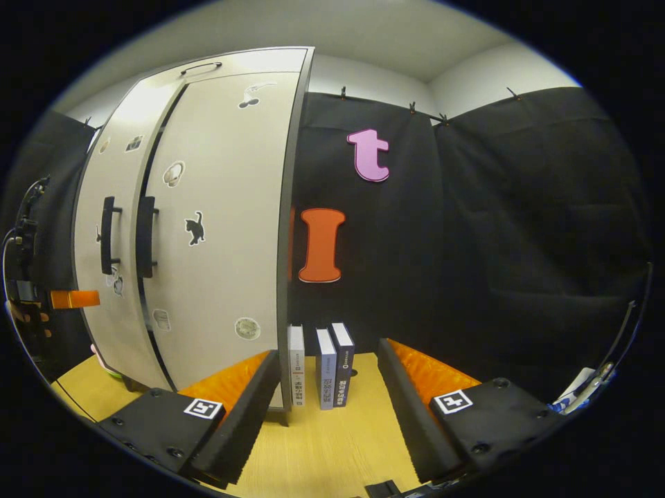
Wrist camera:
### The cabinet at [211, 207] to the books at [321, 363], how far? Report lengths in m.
0.424 m

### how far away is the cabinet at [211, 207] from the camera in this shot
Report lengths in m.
0.296 m

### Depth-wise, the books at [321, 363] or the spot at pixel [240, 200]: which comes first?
The spot at pixel [240, 200]

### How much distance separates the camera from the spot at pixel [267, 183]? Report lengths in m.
0.316 m

